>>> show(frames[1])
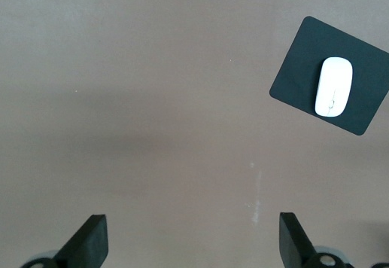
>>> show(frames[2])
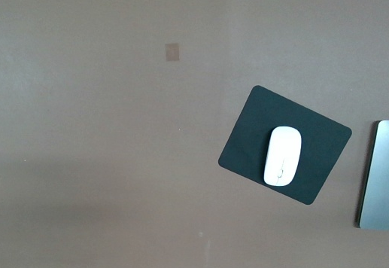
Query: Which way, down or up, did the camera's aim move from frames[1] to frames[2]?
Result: Up.
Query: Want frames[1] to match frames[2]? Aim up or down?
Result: Up.
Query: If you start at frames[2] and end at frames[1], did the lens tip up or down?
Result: Down.
